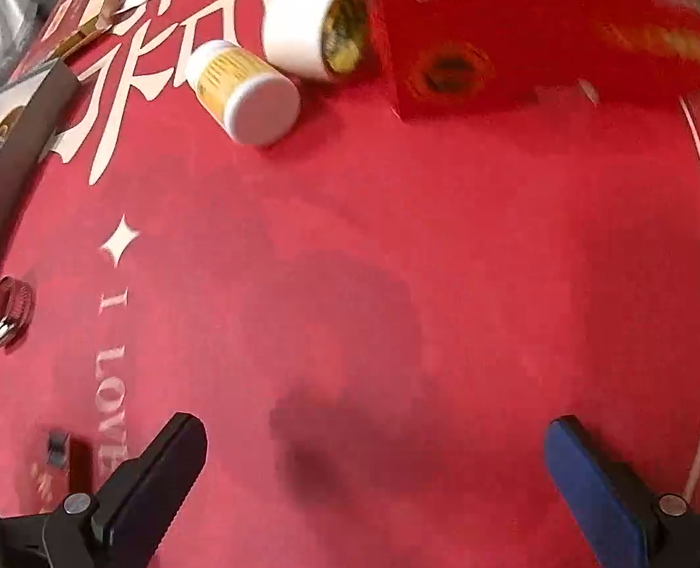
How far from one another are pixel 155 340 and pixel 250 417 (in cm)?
5.5

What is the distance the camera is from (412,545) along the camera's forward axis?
4.32 inches

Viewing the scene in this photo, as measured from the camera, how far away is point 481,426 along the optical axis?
119mm

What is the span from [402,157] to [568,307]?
0.283 ft

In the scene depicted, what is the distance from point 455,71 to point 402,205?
0.188 feet

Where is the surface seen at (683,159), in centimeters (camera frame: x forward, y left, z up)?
(13.2, -14.9, 5.9)

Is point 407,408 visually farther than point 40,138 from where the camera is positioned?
No

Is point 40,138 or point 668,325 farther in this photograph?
point 40,138

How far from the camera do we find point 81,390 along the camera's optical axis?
6.12 inches

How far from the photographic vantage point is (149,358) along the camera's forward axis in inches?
5.99

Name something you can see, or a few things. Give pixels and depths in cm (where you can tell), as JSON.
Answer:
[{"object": "yellow label", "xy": [223, 79], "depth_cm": 15.2}, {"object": "bare mat", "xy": [369, 310], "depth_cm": 14.0}, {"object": "red box", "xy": [501, 40], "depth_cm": 12.1}, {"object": "small red jar", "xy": [8, 306]}]

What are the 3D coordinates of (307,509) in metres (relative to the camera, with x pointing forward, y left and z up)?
(0.121, 0.015, -0.075)

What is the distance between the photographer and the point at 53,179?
21.7cm

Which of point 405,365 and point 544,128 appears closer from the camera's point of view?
point 405,365

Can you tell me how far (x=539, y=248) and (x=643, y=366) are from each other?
0.188 ft

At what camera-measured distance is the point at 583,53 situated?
12.2cm

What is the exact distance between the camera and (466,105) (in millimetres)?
156

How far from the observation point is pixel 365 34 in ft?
0.579
